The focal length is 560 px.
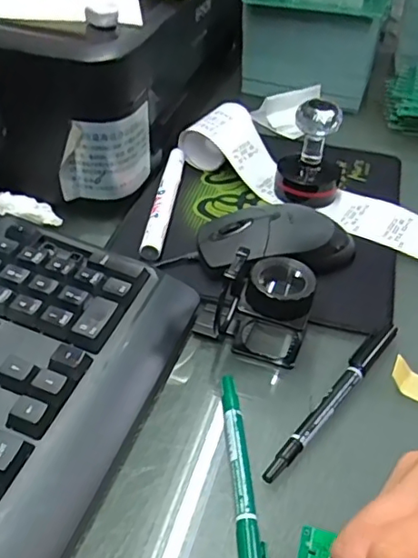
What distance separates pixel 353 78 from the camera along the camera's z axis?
0.603 m

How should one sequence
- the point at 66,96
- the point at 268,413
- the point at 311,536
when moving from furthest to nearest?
the point at 66,96, the point at 268,413, the point at 311,536

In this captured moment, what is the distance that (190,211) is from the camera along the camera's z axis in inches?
18.19

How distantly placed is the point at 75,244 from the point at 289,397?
0.569 feet

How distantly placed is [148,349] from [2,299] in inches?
3.45

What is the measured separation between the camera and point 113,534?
252 millimetres

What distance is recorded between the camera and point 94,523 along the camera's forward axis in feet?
0.838

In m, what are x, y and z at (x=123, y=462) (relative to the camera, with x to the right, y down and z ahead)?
(-0.045, 0.096, 0.282)

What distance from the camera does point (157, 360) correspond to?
32.6 centimetres

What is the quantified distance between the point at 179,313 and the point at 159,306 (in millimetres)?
14

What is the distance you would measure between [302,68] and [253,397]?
0.415 metres

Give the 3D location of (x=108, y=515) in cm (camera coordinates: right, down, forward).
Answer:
(-4.9, 11.6, 25.9)

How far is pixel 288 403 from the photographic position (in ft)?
1.039

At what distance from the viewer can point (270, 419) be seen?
12.11 inches

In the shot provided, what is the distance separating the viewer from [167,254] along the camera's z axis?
0.411 metres

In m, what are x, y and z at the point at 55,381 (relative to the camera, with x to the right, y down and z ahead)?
(-0.079, 0.054, 0.283)

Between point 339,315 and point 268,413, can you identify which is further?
point 339,315

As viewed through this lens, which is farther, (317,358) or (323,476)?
(317,358)

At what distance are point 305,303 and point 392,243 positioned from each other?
157 mm

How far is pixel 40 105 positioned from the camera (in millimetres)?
398

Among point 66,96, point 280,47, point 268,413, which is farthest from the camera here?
point 280,47

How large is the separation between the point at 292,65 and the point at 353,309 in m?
0.337
